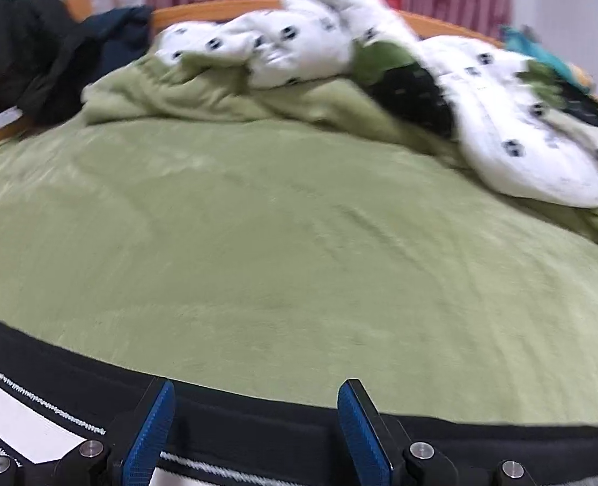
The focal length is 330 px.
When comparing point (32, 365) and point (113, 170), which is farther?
point (113, 170)

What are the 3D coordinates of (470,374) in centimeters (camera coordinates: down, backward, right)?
(8.2, -19.0, 11.9)

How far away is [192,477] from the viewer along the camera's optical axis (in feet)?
0.380

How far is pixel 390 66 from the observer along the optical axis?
0.451 m

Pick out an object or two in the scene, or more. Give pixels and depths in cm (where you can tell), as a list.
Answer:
- green blanket [251,257]: 26.1 cm
- white quilt [535,150]

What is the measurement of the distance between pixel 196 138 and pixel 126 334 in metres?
0.365

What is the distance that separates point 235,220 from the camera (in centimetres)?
30.2

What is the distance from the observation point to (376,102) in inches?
19.38

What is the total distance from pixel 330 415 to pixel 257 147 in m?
0.378

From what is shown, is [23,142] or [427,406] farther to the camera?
[23,142]

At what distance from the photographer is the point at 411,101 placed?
45.6 cm

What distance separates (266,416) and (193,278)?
0.415 ft

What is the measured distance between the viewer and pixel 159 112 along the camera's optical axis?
1.887 feet

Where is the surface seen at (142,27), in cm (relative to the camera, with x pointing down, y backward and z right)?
(-62.8, -70.8, -39.6)

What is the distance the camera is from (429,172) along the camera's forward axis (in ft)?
1.437

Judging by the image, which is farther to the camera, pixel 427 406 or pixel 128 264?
pixel 128 264

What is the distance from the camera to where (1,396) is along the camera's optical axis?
0.117 metres

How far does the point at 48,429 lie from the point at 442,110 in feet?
1.838
